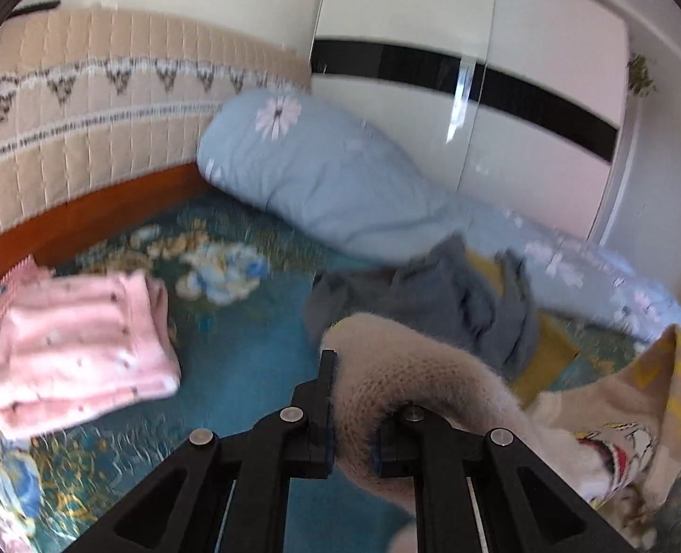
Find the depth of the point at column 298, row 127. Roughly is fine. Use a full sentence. The depth of the point at column 298, row 127 is 707 mm.
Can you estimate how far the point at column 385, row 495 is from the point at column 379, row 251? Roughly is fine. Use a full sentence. The point at column 385, row 495 lies at a distance from the point at column 379, row 251 of about 592 mm.
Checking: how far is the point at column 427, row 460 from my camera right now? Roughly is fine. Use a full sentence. The camera sees the point at column 427, row 460 at a depth of 59 mm.
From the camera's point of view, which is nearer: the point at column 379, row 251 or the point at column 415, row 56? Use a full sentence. The nearer to the camera, of the point at column 379, row 251 and the point at column 415, row 56, is the point at column 379, row 251.
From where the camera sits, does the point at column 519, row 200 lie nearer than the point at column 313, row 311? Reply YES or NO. NO.
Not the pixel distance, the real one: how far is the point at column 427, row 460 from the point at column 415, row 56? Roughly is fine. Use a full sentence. Taking depth into account, the point at column 427, row 460 and the point at column 415, row 56 are 1873 mm apart.
